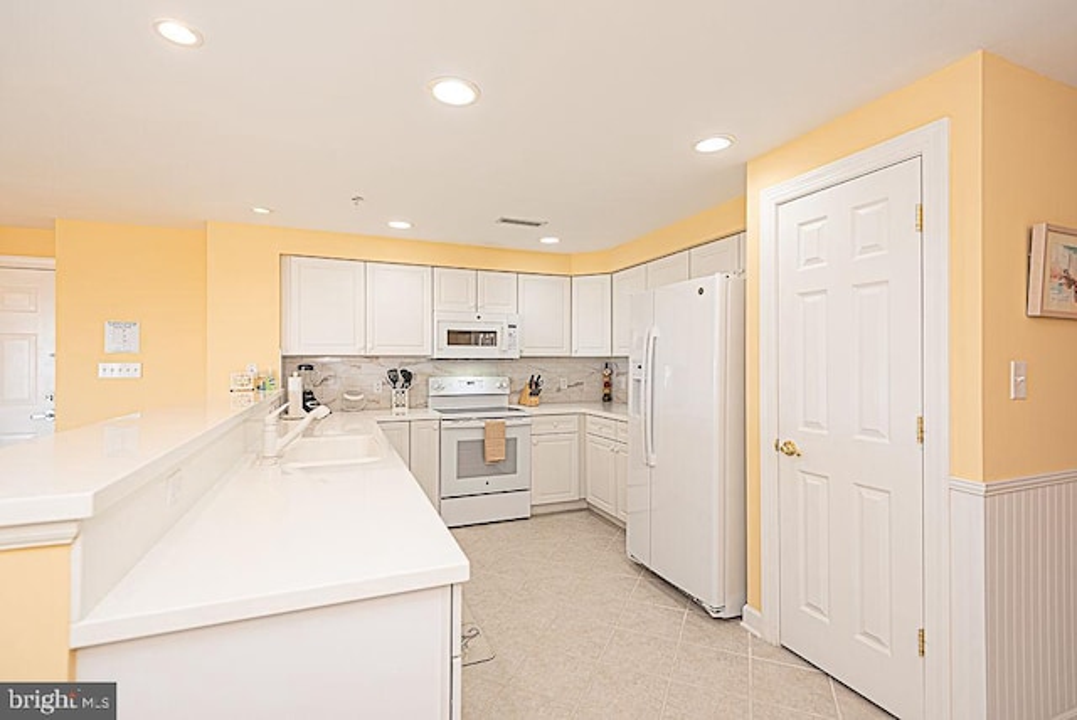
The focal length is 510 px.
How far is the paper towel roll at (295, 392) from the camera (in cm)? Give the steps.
Edge pixels: (293, 372), (296, 418)
Physical span ≈ 34.9 cm
Span in the image = √((296 - 293)² + (418 - 372)²) = 46 px
Distance from the camera = focal length · physical span / span in the image = 510 · 34.9 / 46 = 386.9 cm
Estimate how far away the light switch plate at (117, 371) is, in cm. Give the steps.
Edge pixels: (97, 370), (142, 370)
Physical span ≈ 34.2 cm
Span in the image = 142 - 97 = 45 px
Distance from the camera = focal length · physical span / span in the image = 510 · 34.2 / 45 = 387.6 cm
